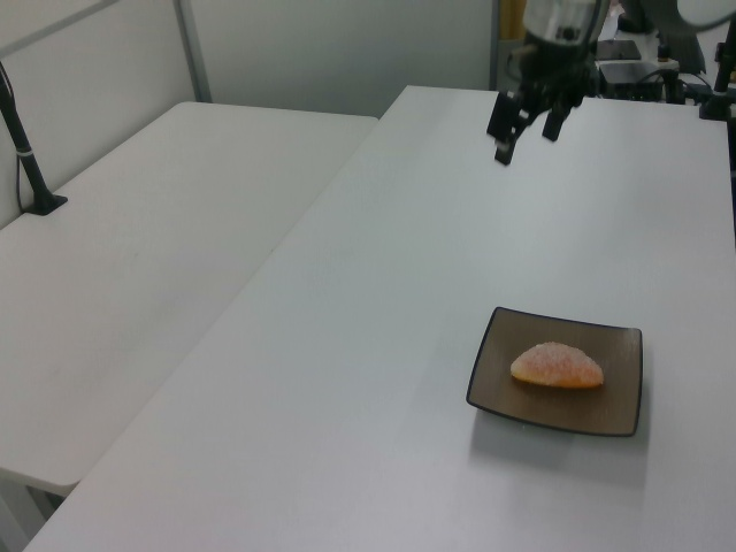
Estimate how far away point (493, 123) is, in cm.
84.2
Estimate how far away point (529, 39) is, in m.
0.793
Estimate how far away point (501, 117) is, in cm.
82.9
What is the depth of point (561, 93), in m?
0.847
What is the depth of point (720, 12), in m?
0.648
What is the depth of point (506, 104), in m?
0.817
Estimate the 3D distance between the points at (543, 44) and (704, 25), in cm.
18.4
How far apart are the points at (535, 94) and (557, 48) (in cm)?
6.1
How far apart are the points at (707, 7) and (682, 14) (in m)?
0.021
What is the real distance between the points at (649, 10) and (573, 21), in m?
0.088
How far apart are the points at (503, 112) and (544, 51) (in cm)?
8.3
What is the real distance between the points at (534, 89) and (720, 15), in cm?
21.6
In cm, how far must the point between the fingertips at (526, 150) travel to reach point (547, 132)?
4.5
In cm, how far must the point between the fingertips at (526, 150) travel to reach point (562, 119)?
6.0
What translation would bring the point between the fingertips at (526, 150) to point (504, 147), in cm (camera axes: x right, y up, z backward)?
-3.8, -0.6, 4.9
